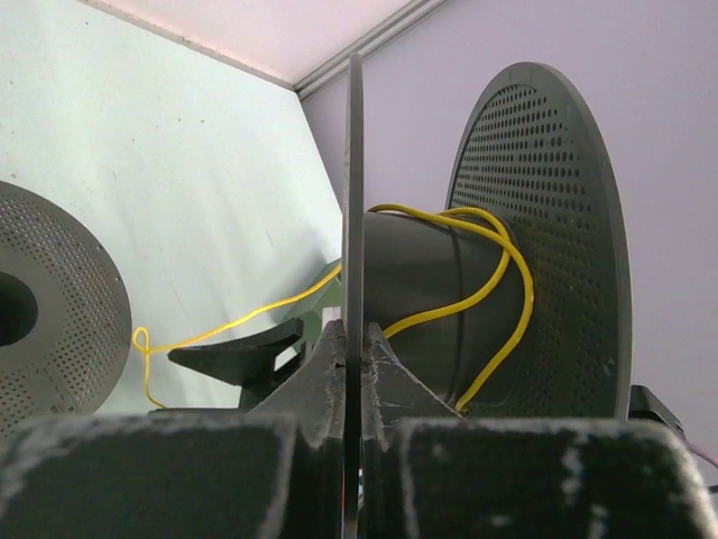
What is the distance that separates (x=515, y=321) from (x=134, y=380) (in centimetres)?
40.9

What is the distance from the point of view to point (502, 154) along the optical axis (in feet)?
0.58

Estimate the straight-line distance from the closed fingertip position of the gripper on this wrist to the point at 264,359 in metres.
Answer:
0.30

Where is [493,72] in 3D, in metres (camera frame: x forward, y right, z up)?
(0.845, 0.236, 0.347)

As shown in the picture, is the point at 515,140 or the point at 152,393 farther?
the point at 152,393

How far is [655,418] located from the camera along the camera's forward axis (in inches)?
16.42

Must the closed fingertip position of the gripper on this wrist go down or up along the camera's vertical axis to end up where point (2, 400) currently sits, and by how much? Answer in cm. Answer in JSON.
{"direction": "down", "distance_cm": 6.5}

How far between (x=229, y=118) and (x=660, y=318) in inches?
29.41

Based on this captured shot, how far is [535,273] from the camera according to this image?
0.15m

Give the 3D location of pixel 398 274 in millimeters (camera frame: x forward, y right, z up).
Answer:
(164, 14, -2)

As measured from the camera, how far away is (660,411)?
16.91 inches

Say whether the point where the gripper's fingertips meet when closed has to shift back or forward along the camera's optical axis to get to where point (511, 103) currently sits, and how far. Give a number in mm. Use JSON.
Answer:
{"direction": "forward", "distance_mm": 20}

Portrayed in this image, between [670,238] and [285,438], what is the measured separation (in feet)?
2.82

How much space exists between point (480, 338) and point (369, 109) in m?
0.87

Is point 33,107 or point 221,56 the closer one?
point 33,107

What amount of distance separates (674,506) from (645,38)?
0.90 m

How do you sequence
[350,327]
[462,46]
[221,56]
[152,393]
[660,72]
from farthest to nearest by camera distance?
1. [462,46]
2. [221,56]
3. [660,72]
4. [152,393]
5. [350,327]

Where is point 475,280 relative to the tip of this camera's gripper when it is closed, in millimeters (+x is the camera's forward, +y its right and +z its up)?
(19, 41, 15)

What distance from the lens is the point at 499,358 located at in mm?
159

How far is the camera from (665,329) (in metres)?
0.76

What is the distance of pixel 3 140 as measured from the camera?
439 millimetres

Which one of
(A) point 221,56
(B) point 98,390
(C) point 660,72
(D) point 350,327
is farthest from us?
(A) point 221,56

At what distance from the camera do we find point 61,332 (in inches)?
13.91

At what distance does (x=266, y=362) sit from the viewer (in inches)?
17.22

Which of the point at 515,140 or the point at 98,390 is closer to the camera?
the point at 515,140

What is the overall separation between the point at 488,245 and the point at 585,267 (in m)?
0.05

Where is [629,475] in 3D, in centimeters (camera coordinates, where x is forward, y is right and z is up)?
(3.2, 1.8, -1.4)
